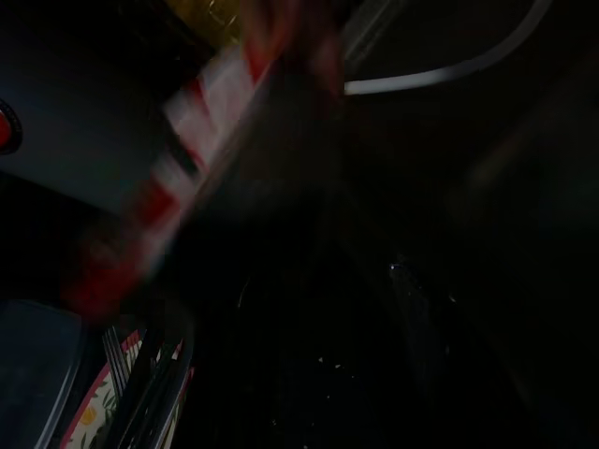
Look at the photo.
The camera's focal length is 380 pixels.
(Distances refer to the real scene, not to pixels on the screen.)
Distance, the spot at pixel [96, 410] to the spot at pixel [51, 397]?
4.2 in
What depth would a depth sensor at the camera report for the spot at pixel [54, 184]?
11.6 in
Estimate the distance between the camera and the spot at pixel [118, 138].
11.3 in
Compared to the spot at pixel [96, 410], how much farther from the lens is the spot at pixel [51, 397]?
2.7 in
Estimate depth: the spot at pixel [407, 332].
3.3 in
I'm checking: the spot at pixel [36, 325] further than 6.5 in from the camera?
yes
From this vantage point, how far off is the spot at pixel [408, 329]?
3.4 in
